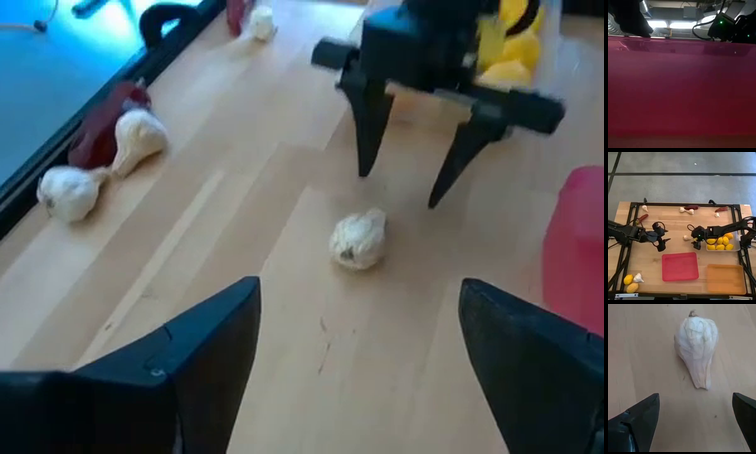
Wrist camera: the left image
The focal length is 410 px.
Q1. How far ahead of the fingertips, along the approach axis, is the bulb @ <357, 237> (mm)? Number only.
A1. 179

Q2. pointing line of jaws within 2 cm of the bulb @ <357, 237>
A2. No

